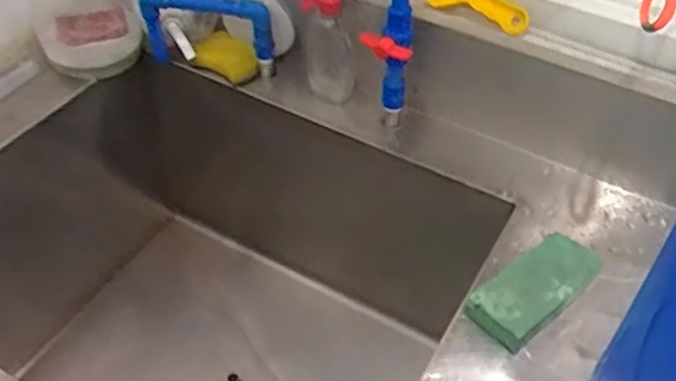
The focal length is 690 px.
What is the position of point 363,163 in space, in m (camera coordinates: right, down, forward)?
(0.047, -0.049, 1.265)

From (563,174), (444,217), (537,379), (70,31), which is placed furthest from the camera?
(444,217)

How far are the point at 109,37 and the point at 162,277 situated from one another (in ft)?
1.418

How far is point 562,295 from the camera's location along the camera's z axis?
2.368 feet

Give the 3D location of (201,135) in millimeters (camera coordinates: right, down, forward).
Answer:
(-228, -92, 1175)

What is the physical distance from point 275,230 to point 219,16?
0.537 metres

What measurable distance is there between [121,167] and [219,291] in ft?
0.910

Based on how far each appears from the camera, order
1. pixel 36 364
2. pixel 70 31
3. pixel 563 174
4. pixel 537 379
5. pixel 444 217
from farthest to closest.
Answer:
pixel 444 217 → pixel 36 364 → pixel 70 31 → pixel 563 174 → pixel 537 379

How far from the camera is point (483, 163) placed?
36.45 inches

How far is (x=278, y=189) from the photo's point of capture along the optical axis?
130.8 centimetres

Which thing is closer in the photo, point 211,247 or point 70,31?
point 70,31

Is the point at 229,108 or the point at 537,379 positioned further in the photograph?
the point at 229,108

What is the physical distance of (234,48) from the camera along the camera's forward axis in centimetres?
100.9

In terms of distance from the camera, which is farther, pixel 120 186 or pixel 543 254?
pixel 120 186

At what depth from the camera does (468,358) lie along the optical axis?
2.284ft

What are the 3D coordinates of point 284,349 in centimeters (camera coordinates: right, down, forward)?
(-8.6, 25.7, 113.9)

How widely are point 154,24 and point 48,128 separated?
0.911 feet

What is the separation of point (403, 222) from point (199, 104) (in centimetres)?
49.1

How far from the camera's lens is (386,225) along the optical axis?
1.388 m

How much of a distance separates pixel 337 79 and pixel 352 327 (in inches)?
16.41

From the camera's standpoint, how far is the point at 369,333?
112.8 centimetres

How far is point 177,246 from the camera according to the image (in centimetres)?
124.8

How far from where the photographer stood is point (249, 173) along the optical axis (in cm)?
126.7
